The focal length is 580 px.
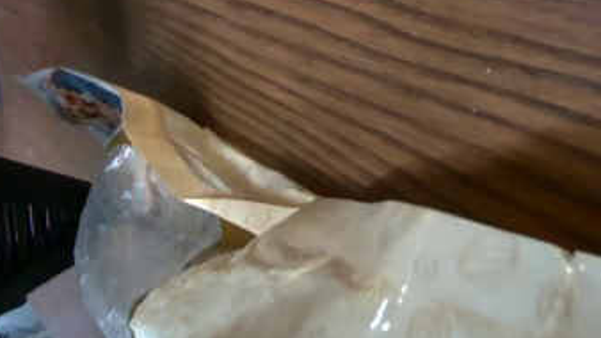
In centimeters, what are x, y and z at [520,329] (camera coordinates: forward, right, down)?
(8.3, 3.3, 2.4)

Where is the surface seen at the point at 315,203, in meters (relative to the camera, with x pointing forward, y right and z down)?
(0.133, 0.004, 0.008)

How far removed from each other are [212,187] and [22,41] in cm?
22.6

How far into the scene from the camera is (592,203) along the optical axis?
82mm

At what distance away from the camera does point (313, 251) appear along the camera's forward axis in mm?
119

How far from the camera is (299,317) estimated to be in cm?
11.0

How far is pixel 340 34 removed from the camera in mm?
119

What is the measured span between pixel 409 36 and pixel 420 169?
0.081 ft

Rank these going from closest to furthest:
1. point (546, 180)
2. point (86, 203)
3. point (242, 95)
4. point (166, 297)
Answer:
point (546, 180), point (166, 297), point (242, 95), point (86, 203)

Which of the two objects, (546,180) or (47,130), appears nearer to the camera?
(546,180)

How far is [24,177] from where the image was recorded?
182mm

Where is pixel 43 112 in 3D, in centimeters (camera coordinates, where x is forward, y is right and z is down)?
(33.2, -13.9, -3.0)

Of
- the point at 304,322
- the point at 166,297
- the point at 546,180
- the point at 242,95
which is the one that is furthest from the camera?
the point at 242,95

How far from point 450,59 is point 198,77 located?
0.309 ft

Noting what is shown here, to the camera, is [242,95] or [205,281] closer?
[205,281]

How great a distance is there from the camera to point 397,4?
105 millimetres

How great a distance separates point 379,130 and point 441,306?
0.039 m

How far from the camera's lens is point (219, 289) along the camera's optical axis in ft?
0.404

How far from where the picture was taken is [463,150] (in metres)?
0.100

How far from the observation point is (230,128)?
16.6 centimetres

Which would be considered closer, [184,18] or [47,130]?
[184,18]

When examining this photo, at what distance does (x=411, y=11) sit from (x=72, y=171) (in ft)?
0.842

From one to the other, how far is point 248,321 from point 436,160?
4.9 cm
